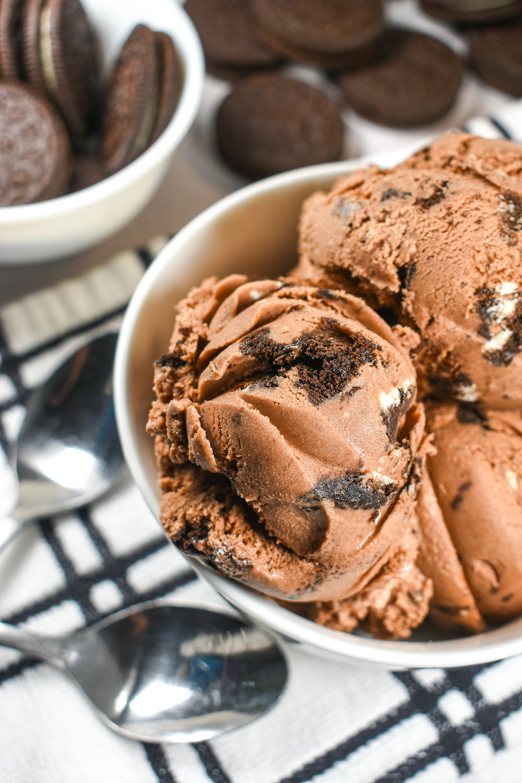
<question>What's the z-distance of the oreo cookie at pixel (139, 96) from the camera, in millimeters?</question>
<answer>around 248 millimeters</answer>
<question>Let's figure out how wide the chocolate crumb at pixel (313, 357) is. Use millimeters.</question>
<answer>around 18 millimeters</answer>
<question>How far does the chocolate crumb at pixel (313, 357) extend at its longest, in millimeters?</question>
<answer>around 27 millimeters</answer>
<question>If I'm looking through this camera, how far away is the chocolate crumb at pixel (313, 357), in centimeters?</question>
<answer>around 17.2 centimeters</answer>
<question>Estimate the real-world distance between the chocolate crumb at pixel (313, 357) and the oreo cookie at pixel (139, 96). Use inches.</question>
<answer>around 4.7 inches</answer>
